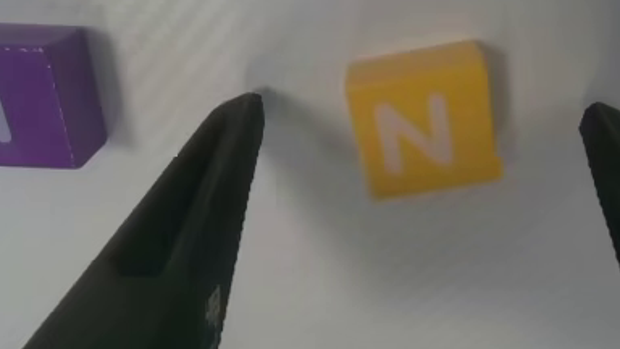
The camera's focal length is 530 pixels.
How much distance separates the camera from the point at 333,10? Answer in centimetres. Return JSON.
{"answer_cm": 11.2}
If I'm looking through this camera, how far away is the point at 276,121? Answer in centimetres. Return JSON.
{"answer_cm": 12.7}
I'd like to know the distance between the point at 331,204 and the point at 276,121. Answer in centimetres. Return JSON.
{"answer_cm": 2.6}
